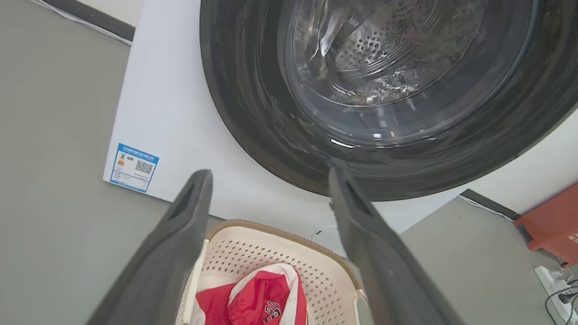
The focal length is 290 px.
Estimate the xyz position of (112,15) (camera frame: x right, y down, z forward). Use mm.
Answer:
(-583, -482, 878)

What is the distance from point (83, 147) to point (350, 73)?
53.9 cm

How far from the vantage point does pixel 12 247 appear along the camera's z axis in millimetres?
411

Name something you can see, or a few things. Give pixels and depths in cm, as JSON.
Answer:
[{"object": "basket", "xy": [264, 248], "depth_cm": 52.1}, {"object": "power strip", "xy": [551, 281], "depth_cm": 109.8}]

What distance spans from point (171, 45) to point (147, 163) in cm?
22.9

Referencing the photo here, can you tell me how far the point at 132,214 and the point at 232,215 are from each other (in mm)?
187

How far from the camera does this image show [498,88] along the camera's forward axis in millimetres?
396

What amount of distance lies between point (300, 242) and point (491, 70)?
0.391 metres

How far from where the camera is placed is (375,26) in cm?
38.1

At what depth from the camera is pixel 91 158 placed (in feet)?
1.845

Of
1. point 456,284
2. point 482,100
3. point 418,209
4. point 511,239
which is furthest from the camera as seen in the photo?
point 511,239

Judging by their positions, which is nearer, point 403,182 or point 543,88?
point 543,88

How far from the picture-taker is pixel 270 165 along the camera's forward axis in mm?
464

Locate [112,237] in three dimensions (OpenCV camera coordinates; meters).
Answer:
(-0.303, 0.129, 0.493)

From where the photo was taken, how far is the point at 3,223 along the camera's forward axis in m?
0.422

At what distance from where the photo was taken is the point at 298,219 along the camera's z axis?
61.1cm

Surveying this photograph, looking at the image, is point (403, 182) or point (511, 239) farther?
point (511, 239)

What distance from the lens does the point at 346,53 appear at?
1.326 ft
